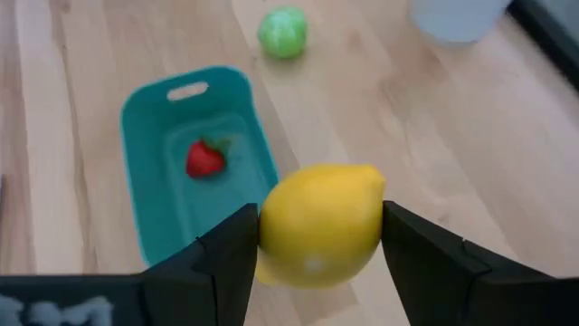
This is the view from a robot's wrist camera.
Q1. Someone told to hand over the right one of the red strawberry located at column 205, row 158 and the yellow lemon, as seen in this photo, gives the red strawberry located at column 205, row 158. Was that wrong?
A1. yes

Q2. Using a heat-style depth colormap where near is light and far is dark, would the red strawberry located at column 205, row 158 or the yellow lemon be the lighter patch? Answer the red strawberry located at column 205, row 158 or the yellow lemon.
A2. the yellow lemon

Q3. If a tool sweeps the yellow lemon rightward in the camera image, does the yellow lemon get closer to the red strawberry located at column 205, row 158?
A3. no

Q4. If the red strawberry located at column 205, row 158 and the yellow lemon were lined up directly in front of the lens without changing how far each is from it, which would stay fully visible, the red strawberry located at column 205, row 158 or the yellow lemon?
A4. the yellow lemon

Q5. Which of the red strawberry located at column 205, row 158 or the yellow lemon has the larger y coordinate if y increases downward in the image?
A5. the yellow lemon

